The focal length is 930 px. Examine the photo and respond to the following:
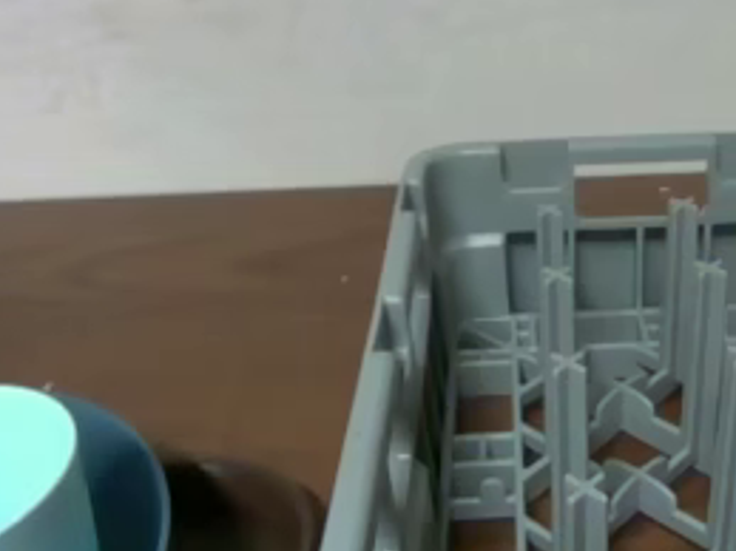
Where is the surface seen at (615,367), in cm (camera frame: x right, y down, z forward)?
(10.8, 4.0, 39.2)

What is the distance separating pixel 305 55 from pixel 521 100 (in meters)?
0.137

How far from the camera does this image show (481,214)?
1.344 feet

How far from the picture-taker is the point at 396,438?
254 mm

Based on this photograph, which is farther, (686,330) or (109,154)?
(109,154)

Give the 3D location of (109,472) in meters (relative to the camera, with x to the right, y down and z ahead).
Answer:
(-0.084, 0.067, 0.333)

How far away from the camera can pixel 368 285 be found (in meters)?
0.515

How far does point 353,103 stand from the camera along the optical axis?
60.8 cm

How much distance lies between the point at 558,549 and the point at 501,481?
0.051 metres

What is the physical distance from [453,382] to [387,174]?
0.872 feet

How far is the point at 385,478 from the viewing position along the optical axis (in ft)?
0.777

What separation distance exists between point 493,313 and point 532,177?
6.8 cm

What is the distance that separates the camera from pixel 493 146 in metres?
0.398

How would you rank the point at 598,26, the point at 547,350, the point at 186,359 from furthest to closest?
the point at 598,26 > the point at 186,359 > the point at 547,350

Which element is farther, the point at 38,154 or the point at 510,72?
the point at 38,154

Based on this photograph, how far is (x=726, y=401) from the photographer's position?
28.1cm

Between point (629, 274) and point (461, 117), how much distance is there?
0.227 m

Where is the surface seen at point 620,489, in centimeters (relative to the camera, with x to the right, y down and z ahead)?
(8.7, 7.4, 30.8)

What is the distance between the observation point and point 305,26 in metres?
0.588

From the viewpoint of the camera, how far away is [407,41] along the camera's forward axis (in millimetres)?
583

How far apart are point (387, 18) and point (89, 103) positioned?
198mm

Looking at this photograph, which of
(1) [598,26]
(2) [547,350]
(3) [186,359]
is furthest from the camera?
(1) [598,26]

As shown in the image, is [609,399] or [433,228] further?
[433,228]
